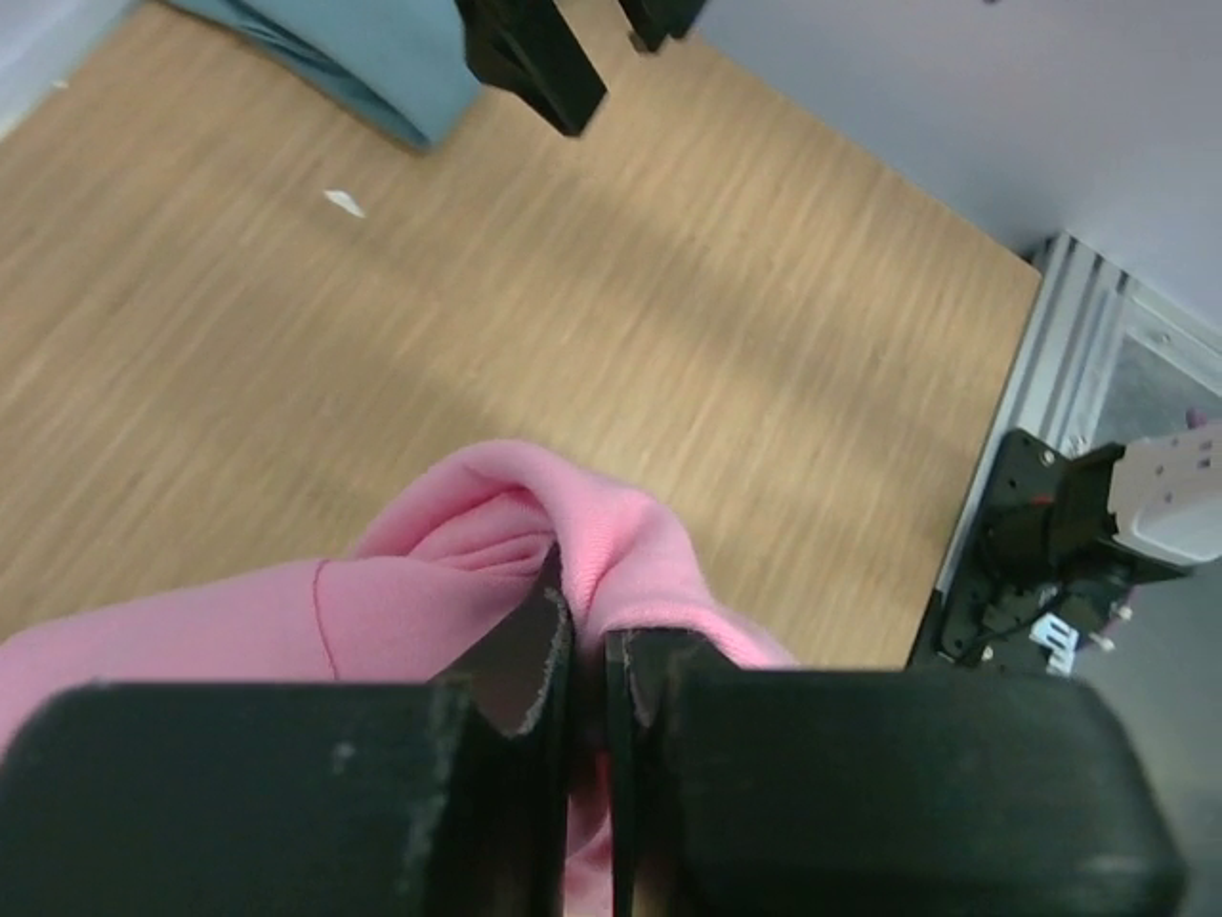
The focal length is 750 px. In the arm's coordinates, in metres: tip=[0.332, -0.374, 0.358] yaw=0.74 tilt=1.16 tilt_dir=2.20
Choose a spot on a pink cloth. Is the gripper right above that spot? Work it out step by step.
Pink cloth: pixel (617, 545)
Spot straight below the gripper: (595, 554)
Offset right in the image ≈ -0.001 m
Offset up in the image ≈ -0.001 m
Image right, in the arm's axes = (cos(yaw), sin(yaw)) = (cos(0.74), sin(0.74)) = (0.738, 0.674)
Image up, in the arm's axes = (-sin(yaw), cos(yaw)) = (-0.674, 0.738)
Move = offset right * image right + offset up * image up = -0.001 * (0.738, 0.674) + (-0.001) * (-0.674, 0.738) = (0.000, -0.001) m
New position = tip + move = (0.332, -0.374) + (0.000, -0.001) = (0.332, -0.375) m
Distance to move = sqrt(0.000^2 + (-0.001)^2) = 0.001 m
Lined up (within 0.02 m)? 0.001 < 0.02, so yes
